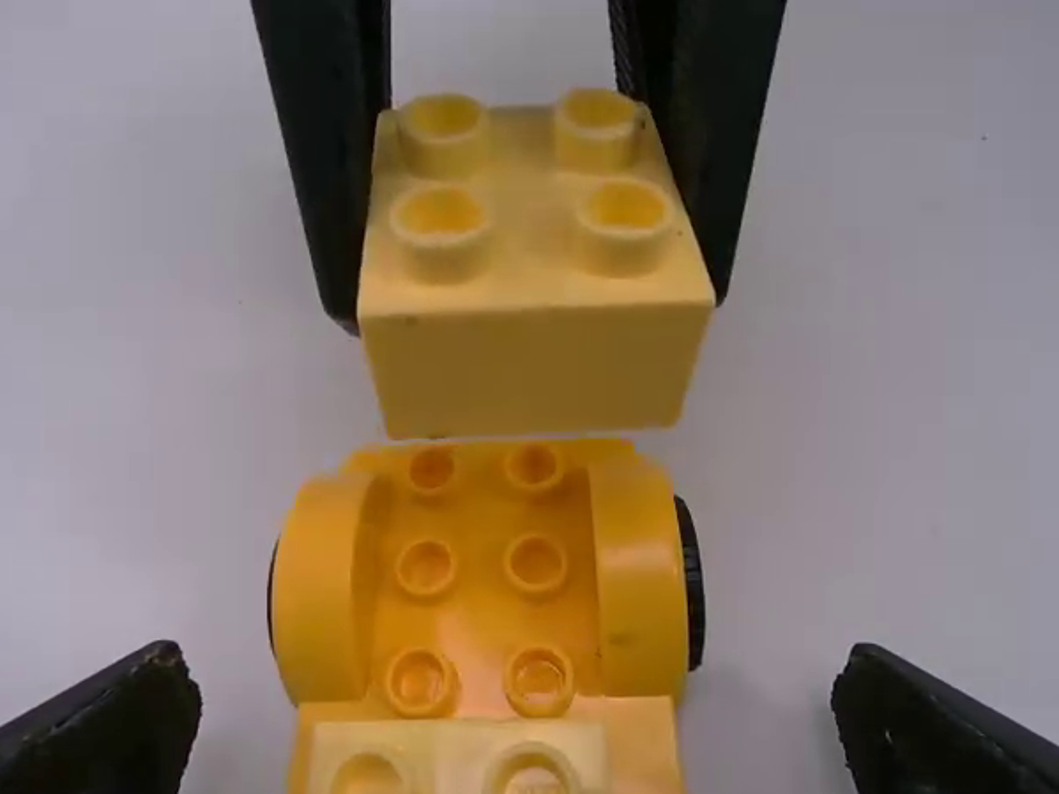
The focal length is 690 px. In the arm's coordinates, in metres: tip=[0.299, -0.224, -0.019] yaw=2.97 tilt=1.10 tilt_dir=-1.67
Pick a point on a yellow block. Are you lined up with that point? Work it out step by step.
Yellow block: at (529, 363)
Going straight down, the gripper lands at: (512, 681)
Error right in the image ≈ 0.009 m
Error up in the image ≈ 0.017 m
Image right, in the arm's axes = (cos(yaw), sin(yaw)) = (cos(2.97), sin(2.97)) = (-0.985, 0.171)
Image up, in the arm's axes = (-sin(yaw), cos(yaw)) = (-0.171, -0.985)
Move = error right × image right + error up × image up = 0.009 × (-0.985, 0.171) + 0.017 × (-0.171, -0.985) = (-0.012, -0.015) m
Target = tip + move = (0.299, -0.224) + (-0.012, -0.015) = (0.287, -0.239) m
Distance to move = √((-0.012)² + (-0.015)²) = 0.019 m
Lined up (within 0.02 m)? 0.019 < 0.02, so yes
